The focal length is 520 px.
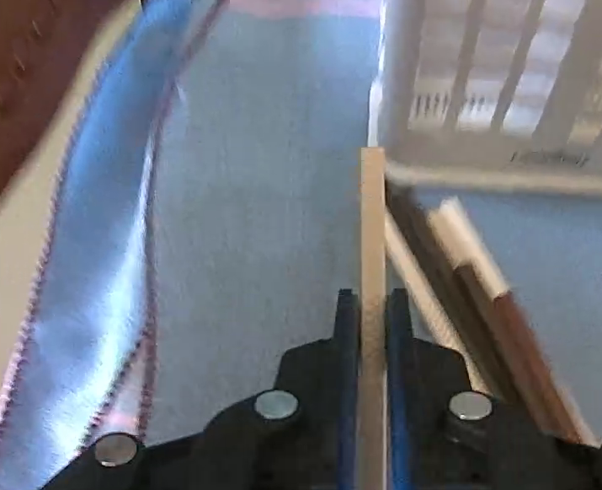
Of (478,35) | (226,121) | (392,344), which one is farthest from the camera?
(226,121)

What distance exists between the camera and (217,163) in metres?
0.192

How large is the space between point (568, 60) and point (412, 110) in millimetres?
56

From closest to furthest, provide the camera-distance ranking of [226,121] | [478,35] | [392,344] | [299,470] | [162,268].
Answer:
[299,470]
[392,344]
[478,35]
[162,268]
[226,121]

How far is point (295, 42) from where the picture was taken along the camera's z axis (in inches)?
8.94

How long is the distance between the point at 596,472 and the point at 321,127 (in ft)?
0.545

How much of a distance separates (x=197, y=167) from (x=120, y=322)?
65 mm

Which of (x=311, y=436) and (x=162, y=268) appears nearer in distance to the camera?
(x=311, y=436)

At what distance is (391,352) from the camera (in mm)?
100

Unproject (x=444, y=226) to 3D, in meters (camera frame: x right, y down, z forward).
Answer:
(0.052, -0.006, 0.181)

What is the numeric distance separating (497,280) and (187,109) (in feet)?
0.446

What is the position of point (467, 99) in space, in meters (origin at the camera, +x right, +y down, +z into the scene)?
(0.055, -0.048, 0.162)

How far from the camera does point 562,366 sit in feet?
0.499

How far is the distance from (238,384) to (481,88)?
121 mm

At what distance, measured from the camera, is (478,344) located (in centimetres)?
15.7

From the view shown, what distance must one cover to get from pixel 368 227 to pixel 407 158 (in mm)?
70

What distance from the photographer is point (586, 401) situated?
0.475 feet

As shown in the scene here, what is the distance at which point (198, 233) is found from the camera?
17.8 cm

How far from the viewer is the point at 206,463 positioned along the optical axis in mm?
72

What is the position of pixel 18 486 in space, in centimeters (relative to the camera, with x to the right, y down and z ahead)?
(-9.2, 7.9, 13.5)

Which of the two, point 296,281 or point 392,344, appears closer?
point 392,344

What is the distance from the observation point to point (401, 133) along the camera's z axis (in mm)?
180
